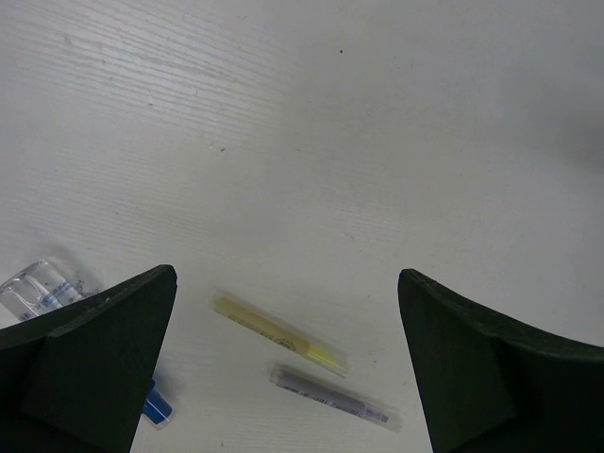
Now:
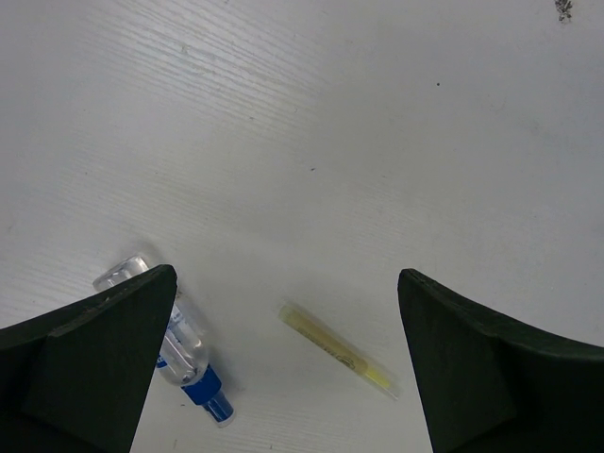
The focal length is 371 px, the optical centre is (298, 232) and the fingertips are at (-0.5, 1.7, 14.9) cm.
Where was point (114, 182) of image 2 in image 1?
[10, 185]
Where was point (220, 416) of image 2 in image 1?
[157, 417]
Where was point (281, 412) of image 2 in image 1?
[226, 406]
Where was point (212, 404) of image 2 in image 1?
[147, 405]
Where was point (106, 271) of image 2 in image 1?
[9, 278]
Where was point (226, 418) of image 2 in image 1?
[164, 419]
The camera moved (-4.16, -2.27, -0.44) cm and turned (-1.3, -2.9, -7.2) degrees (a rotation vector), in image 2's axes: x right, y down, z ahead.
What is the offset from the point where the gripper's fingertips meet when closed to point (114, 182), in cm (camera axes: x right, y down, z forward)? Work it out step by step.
In image 1: (10, 185)
Lens distortion: small
Without the rotation = (10, 185) rotated by (1.3, 2.9, 7.2) degrees = (46, 145)
Parallax in x = 46 - 114 = -68 px
Pixels from centre = 46 - 298 = -252 px
Depth = (focal length * move right - pixels from centre * move ahead) / parallax = (371 * (-4.16) - (-252) * (-0.44)) / (-68) = (-1543.36 - 110.88) / (-68) = -1654.24 / (-68) = 24.3 cm
Right of the camera: about -12.2 cm
Down from the camera: about -3.3 cm
From the fingertips = (right, down, depth) - fingertips = (-12.2, -3.3, 24.3) - (-0.5, 1.7, 14.9) = (-11.7, -5.0, 9.4) cm
Between the fingers? no
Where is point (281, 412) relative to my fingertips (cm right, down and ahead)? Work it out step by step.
In image 1: (226, 406)
Lens distortion: small
Without the rotation = (226, 406) rotated by (1.3, 2.9, 7.2) degrees = (226, 385)
Parallax in x = 226 - 281 = -55 px
Pixels from centre = 226 - 298 = -72 px
Depth = (focal length * move right - pixels from centre * move ahead) / parallax = (371 * (-4.16) - (-72) * (-0.44)) / (-55) = (-1543.36 - 31.68) / (-55) = -1575.04 / (-55) = 28.6 cm
Right of the camera: about -1.3 cm
Down from the camera: about 14.0 cm
From the fingertips = (right, down, depth) - fingertips = (-1.3, 14.0, 28.6) - (-0.5, 1.7, 14.9) = (-0.8, 12.3, 13.7) cm
Between the fingers? no
